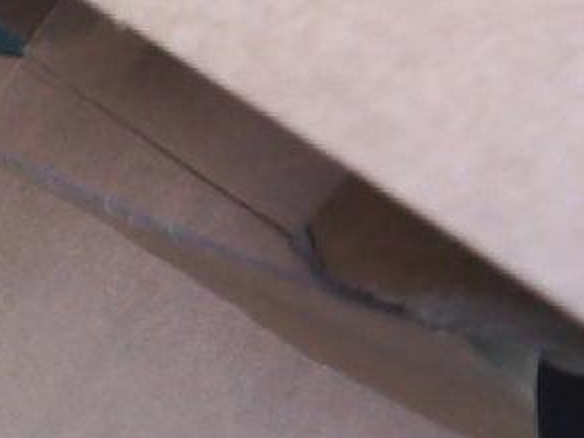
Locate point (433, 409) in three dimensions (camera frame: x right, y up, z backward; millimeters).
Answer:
(41, -55, -305)

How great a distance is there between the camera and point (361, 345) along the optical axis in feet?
1.036

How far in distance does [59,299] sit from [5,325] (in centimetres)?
2.3

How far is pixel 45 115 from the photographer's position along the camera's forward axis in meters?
0.375

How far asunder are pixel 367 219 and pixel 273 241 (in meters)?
0.033

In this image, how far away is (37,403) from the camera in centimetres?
35.1

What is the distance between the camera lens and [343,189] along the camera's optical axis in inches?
12.95

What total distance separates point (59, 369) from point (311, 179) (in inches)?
4.33

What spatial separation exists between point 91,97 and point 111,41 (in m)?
0.023

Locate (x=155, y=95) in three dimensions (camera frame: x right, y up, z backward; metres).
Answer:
(-0.051, 0.045, -0.361)

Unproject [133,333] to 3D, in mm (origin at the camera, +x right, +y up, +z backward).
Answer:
(-54, -38, -344)

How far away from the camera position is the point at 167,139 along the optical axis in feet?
1.166

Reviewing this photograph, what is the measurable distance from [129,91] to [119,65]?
12 millimetres

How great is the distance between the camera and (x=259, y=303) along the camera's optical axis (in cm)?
33.0

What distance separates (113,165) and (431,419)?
0.466 ft

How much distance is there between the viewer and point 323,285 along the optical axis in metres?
0.325

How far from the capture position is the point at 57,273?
14.12 inches

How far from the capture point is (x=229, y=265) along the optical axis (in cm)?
33.5
